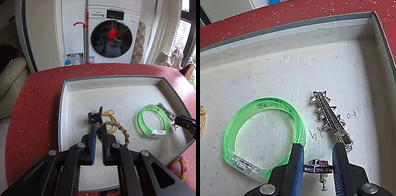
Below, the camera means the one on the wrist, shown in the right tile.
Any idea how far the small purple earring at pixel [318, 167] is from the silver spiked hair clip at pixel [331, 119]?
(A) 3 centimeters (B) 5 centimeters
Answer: B
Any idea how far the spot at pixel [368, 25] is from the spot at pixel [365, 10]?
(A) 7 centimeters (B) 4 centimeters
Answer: A
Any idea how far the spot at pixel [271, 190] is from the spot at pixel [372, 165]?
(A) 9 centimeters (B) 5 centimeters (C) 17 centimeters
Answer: A
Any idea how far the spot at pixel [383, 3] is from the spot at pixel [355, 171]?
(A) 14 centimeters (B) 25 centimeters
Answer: B
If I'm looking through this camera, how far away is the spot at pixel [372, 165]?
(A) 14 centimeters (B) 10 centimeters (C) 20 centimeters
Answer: A
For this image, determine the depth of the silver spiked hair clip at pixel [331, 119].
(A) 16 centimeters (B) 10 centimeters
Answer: A
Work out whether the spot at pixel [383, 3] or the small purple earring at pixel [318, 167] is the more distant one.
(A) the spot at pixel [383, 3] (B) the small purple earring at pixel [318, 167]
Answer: A
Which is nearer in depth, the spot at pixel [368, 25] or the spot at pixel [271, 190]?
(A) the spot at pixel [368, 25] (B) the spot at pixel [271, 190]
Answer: B
